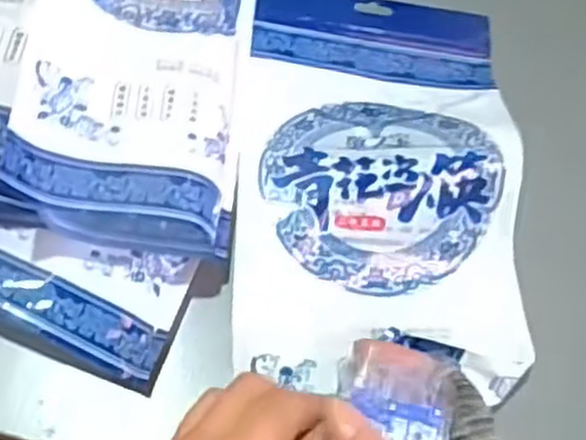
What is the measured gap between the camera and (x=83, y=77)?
0.390 m

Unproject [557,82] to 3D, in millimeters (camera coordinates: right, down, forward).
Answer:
(176, -97, 574)

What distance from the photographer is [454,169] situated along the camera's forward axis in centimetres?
43.8

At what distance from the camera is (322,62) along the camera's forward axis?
48.3 centimetres

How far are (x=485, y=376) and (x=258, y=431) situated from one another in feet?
0.450

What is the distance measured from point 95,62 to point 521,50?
0.323 metres

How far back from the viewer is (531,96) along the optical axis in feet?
1.911

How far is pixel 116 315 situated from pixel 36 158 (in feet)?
0.299

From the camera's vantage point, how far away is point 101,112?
38.7 centimetres

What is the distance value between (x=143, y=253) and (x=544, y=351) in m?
0.311

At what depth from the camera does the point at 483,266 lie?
1.479ft

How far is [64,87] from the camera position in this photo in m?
0.382

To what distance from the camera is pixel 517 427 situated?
0.584 meters

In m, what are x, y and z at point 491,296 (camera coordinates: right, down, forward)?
(0.100, 0.039, 0.443)

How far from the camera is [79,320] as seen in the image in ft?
1.253

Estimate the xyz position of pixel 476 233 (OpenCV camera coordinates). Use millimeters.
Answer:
(94, 6, 444)
